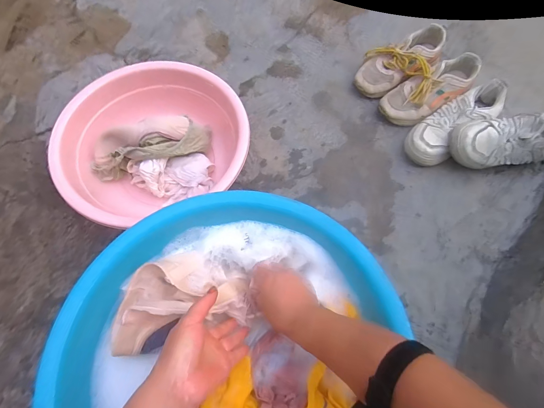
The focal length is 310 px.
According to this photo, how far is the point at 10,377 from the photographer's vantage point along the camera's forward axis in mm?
517

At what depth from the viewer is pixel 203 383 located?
32.6 cm

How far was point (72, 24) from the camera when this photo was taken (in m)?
0.844

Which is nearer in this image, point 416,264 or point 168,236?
point 168,236

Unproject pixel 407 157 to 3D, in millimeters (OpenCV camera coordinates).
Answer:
(307, -105, 691)

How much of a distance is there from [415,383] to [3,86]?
40.20 inches

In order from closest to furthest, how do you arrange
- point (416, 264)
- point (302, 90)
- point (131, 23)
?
1. point (416, 264)
2. point (302, 90)
3. point (131, 23)

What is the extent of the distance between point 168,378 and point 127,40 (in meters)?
0.855

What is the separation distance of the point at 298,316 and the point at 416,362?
14.4 cm

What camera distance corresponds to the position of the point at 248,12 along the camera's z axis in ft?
2.825

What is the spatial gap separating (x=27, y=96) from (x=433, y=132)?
37.41 inches

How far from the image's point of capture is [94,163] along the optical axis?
61.8 cm

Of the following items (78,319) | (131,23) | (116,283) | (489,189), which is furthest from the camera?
(131,23)

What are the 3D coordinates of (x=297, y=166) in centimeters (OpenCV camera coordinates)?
(5.7, -8.2, 67.4)

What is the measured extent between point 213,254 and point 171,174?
0.226 m

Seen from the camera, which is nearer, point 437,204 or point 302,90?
point 437,204

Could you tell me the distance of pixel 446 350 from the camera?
0.534 metres

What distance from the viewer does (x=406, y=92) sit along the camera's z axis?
70.9 cm

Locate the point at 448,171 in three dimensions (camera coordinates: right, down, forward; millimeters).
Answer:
(397, -72, 685)

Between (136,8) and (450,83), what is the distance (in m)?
0.854

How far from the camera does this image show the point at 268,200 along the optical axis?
0.483 m

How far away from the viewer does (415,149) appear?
0.653 m

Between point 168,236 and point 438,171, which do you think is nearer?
point 168,236
